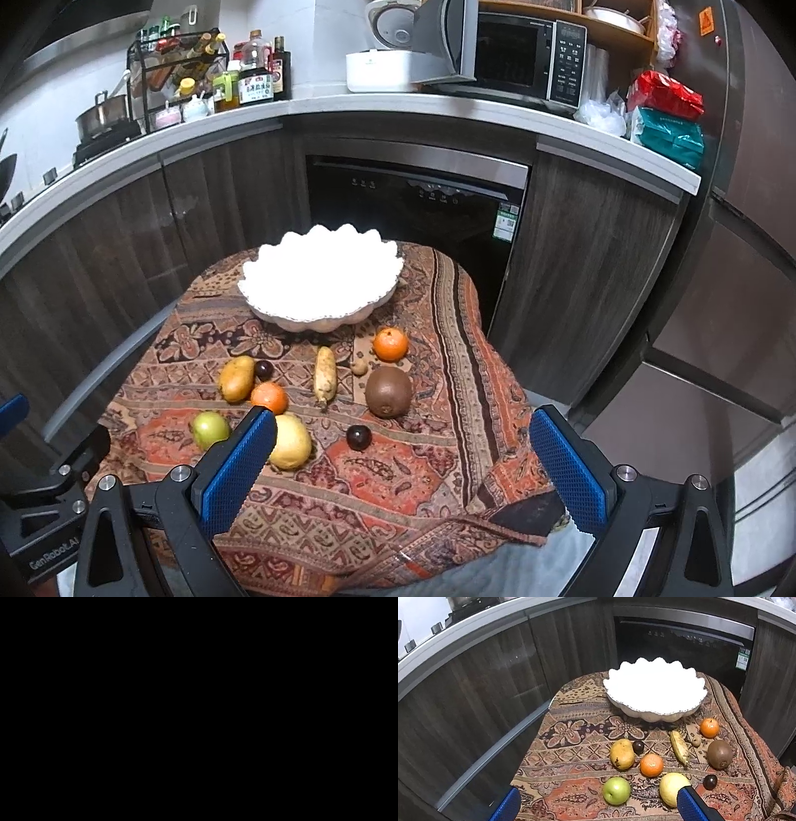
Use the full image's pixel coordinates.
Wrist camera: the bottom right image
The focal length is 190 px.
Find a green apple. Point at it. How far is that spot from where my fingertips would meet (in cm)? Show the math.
Where the fingertips would meet: pixel (597, 782), depth ≈ 13.1 cm
Green apple: pixel (616, 790), depth ≈ 30.1 cm
Ahead = object depth - fingertip depth = 30.1 - 13.1 = 17.0 cm
Right of the fingertips ≈ 3.1 cm
Down from the fingertips ≈ 6.0 cm
Total distance = √(ahead² + right² + down²) = √(17.0² + 3.1² + 6.0²) = 18.3 cm
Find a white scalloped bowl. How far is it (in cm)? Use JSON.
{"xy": [655, 689], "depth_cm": 55.4}
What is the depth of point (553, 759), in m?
0.419
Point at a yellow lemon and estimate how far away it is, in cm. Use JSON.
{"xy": [672, 787], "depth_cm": 28.2}
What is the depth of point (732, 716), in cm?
43.2
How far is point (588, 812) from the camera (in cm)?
31.8
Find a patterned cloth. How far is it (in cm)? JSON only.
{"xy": [570, 820], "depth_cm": 31.1}
